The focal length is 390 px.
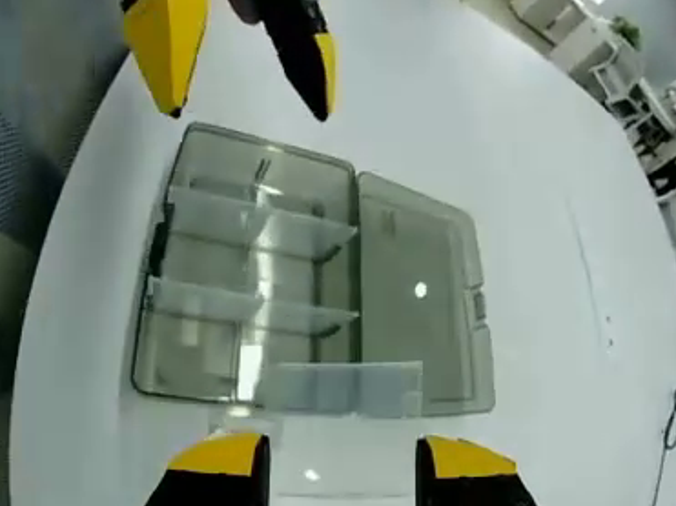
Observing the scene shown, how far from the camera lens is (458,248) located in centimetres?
29.5

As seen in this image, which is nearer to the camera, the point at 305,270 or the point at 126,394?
the point at 126,394

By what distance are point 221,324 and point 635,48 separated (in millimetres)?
4233

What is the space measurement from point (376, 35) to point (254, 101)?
234mm

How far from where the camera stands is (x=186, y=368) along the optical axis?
0.661 feet

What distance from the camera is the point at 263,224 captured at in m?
0.225

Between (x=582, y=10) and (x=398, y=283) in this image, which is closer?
(x=398, y=283)

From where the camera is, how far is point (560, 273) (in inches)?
15.74

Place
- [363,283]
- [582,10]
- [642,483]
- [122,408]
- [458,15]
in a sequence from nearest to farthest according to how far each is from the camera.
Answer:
[122,408] < [363,283] < [642,483] < [458,15] < [582,10]

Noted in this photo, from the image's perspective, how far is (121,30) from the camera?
26.1 centimetres

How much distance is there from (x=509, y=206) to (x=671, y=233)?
1805 mm

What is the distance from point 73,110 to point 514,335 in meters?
0.430

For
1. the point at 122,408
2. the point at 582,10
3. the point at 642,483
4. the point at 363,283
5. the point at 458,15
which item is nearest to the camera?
the point at 122,408

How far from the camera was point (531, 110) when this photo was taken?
0.559 meters

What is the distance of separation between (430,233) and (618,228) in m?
0.503

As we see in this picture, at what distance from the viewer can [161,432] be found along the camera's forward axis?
7.13 inches

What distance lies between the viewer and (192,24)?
98 millimetres

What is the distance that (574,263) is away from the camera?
1.397ft

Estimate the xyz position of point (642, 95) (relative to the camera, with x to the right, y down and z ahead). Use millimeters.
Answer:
(2581, -1383, 2331)

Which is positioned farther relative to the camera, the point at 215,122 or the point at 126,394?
the point at 215,122

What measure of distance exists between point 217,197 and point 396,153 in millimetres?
205

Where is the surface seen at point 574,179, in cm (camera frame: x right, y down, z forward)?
(38.0, -12.3, 53.1)

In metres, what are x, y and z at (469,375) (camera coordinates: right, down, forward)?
(0.092, 0.086, 0.249)
